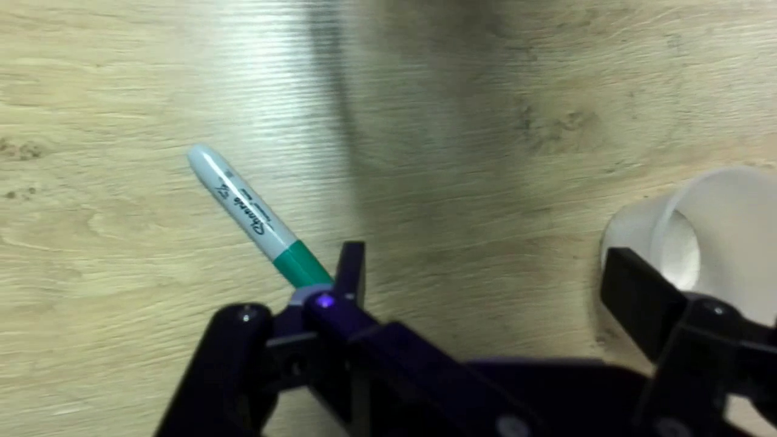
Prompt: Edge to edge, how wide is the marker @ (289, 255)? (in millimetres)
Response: 22 mm

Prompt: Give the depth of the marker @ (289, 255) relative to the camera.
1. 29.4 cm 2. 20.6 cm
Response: 1. 29.4 cm

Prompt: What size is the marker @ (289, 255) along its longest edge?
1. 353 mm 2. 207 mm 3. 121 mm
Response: 3. 121 mm

